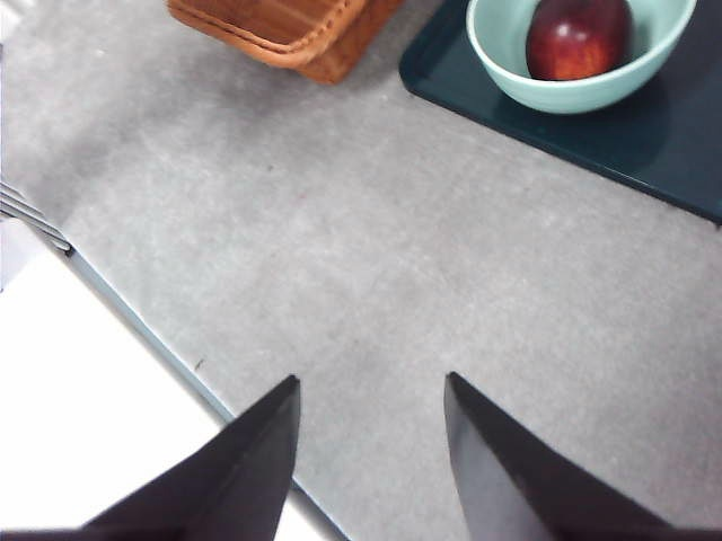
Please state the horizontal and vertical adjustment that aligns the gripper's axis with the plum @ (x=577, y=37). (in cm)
right by 11.3 cm; up by 8.9 cm
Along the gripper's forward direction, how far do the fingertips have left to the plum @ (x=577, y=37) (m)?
0.204 m
